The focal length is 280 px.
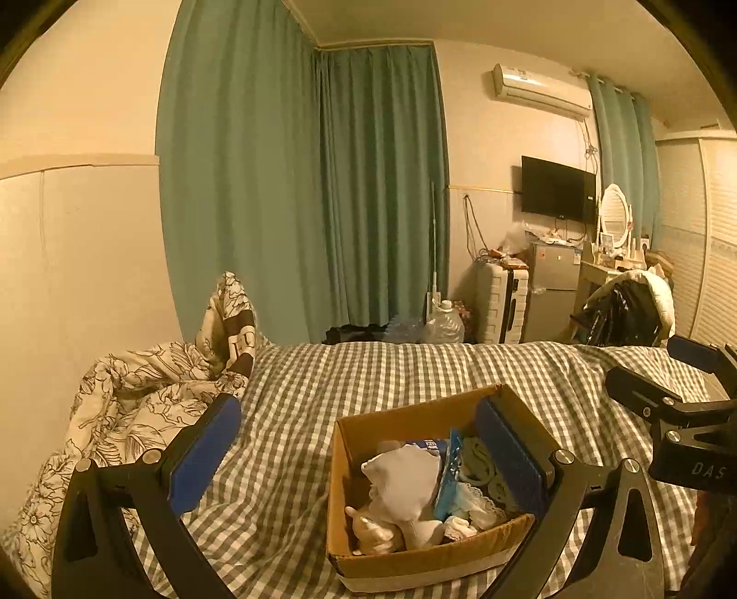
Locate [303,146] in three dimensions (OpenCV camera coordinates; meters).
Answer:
(-0.337, -1.053, 1.519)

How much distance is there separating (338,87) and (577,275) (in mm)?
2280

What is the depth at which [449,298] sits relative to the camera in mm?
2145

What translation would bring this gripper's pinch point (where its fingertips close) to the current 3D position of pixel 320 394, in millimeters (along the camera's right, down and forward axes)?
(-64, 102, 346)

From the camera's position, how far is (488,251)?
1904 mm

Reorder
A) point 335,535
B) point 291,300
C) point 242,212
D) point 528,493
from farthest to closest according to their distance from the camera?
point 291,300 → point 242,212 → point 335,535 → point 528,493

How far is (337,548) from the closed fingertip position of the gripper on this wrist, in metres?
0.154

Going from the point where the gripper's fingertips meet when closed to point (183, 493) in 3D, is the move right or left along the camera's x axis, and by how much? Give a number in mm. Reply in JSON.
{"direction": "left", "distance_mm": 52}

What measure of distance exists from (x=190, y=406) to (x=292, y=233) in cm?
120.5

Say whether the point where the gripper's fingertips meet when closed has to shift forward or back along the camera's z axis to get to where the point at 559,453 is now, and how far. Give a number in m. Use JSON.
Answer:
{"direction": "back", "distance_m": 0.068}

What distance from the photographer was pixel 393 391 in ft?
1.562

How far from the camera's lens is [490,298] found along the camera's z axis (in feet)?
5.389

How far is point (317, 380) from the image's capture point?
52.1 cm

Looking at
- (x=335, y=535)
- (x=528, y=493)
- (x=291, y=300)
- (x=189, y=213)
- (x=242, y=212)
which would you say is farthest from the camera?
(x=291, y=300)

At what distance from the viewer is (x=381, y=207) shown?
2.002 metres

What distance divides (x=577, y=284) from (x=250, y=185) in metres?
2.041

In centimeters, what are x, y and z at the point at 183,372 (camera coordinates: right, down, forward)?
(-31.2, 10.2, 43.2)

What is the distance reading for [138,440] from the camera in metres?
0.273

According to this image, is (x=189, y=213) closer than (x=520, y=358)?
No

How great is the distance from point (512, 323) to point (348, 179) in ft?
5.117

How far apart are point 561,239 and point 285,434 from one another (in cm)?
208.5

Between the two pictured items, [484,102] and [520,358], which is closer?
[520,358]

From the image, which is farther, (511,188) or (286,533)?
(511,188)

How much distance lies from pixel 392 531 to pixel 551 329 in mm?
1940

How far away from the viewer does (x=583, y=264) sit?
63.25 inches

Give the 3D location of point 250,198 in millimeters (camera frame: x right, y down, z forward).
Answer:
(-428, -468, 1009)

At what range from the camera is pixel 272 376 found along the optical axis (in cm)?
51.8
